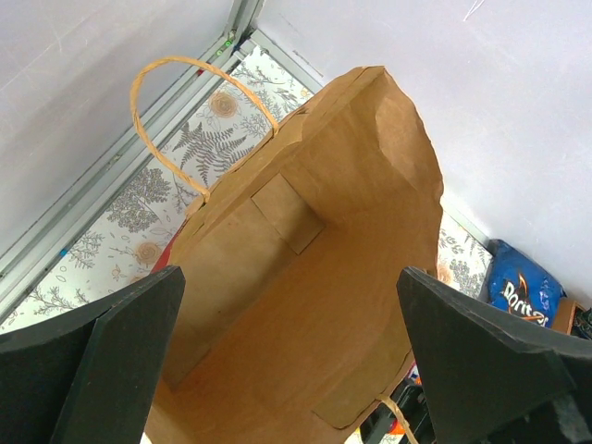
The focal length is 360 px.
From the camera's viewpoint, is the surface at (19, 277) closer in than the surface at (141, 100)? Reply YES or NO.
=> YES
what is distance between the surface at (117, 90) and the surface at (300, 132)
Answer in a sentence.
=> The segment joining the surface at (117, 90) and the surface at (300, 132) has a length of 0.228 m.
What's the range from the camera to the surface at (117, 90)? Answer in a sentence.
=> The estimated depth of the surface at (117, 90) from the camera is 0.387 m.
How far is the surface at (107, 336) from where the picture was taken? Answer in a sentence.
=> The camera's distance to the surface at (107, 336) comes out to 0.091 m.
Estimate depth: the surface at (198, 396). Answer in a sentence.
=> In this image, the depth of the surface at (198, 396) is roughly 0.398 m.
